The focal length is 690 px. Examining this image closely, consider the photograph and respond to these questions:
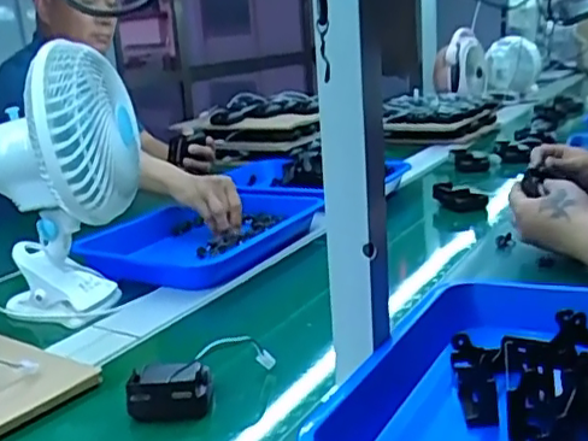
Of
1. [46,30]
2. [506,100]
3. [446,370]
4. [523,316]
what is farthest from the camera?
[506,100]

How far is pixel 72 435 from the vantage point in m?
0.897

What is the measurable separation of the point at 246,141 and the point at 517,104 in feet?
3.275

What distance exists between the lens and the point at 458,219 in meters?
1.250

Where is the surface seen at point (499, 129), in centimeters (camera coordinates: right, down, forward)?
(57.5, -25.5, 196.4)

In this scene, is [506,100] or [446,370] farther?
[506,100]

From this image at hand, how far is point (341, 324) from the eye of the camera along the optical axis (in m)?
0.674

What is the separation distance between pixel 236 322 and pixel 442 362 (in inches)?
13.82

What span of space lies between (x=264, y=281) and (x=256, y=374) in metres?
0.255

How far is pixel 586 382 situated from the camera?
503mm

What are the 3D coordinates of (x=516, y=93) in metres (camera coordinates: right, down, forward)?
(0.714, -0.408, 2.254)

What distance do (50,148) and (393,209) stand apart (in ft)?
2.103

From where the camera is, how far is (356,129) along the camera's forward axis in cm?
57.9

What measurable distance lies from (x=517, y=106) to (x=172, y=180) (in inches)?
56.71

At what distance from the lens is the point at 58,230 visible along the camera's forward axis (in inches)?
33.78

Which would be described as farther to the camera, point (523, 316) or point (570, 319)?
point (523, 316)

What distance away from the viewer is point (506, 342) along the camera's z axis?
589mm

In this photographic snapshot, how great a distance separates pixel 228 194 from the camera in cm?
111.8

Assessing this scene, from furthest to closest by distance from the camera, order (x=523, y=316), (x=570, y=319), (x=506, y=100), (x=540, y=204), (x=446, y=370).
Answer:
(x=506, y=100) > (x=540, y=204) > (x=523, y=316) > (x=446, y=370) > (x=570, y=319)

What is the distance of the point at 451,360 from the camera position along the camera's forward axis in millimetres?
626

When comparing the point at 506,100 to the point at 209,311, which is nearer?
the point at 209,311

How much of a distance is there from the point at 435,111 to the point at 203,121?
2.135ft

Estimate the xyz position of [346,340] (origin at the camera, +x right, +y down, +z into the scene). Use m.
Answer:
(0.051, 0.116, 0.674)
